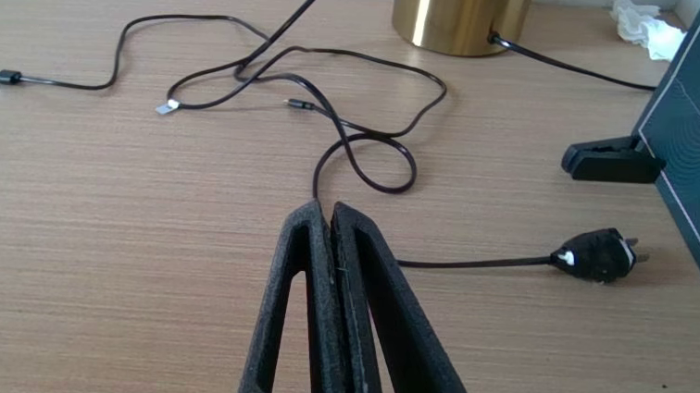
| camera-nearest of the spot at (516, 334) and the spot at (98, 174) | the spot at (516, 334) |
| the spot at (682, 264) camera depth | 0.401 m |
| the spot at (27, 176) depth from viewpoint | 0.387 m |
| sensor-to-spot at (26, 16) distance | 0.541 m |
